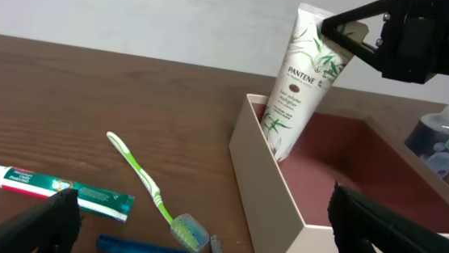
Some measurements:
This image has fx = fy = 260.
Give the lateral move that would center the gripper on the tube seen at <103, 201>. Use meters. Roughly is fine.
0.09 to the left
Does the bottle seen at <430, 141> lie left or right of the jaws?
right
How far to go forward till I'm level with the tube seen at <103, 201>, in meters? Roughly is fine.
0.12
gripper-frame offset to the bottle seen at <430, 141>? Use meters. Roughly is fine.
0.34 to the right, then 0.14 down, then 0.25 forward
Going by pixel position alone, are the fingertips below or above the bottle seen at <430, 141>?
below
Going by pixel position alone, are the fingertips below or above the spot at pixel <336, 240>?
above
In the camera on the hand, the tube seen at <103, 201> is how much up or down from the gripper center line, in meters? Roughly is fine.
0.12 down
